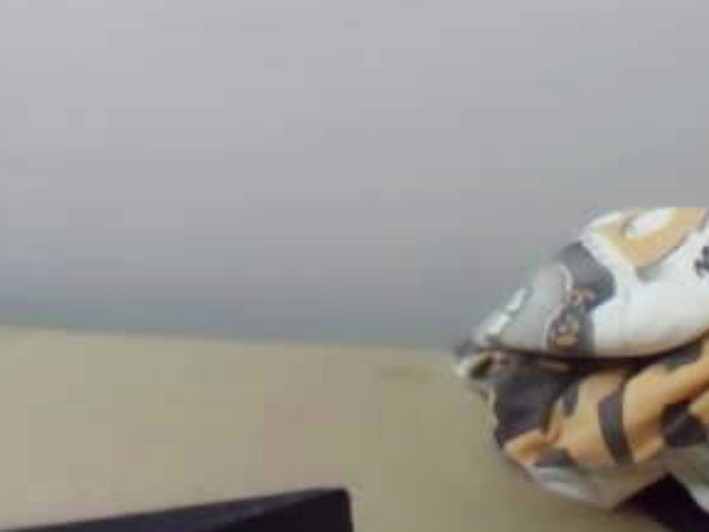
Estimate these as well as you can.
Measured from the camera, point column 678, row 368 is 299 millimetres away.
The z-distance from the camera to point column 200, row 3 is 588 millimetres.
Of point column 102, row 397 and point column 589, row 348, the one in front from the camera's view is point column 589, row 348.
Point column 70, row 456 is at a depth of 427 millimetres.
